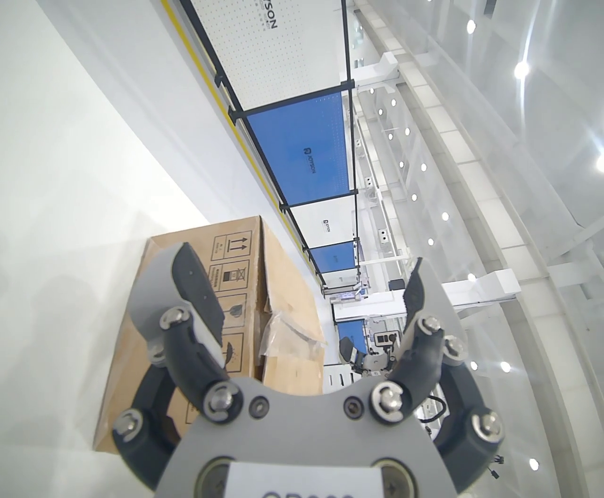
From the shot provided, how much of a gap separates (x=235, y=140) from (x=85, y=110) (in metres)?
2.075

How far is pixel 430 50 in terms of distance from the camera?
18.048 ft

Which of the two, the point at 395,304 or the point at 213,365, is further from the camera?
the point at 395,304

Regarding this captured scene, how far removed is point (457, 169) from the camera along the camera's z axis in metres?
5.457

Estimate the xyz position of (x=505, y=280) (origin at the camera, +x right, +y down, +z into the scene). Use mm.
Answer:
(4403, 705, 4792)

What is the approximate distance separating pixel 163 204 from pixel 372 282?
661.6 centimetres

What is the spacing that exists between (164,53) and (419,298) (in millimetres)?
1877

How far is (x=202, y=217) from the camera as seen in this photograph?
16.55 inches

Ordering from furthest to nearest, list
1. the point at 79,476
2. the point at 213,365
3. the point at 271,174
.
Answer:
1. the point at 271,174
2. the point at 79,476
3. the point at 213,365

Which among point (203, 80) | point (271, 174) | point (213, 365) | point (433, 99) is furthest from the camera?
point (433, 99)

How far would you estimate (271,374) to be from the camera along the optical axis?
0.214m

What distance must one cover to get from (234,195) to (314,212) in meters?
1.688

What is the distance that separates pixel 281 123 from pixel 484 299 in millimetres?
5981

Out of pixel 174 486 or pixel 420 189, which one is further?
pixel 420 189

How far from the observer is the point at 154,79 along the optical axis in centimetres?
115.5

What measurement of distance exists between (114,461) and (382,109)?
9.120 metres

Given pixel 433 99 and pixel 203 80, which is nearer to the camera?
pixel 203 80

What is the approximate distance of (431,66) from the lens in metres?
5.679

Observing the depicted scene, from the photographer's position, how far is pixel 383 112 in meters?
7.407

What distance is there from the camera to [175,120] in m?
1.290

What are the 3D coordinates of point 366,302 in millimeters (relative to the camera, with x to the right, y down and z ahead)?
(1609, 1439, 6017)

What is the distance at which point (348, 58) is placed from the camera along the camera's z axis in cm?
175.4

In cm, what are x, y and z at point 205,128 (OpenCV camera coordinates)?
(-73.5, -88.7, 160.9)
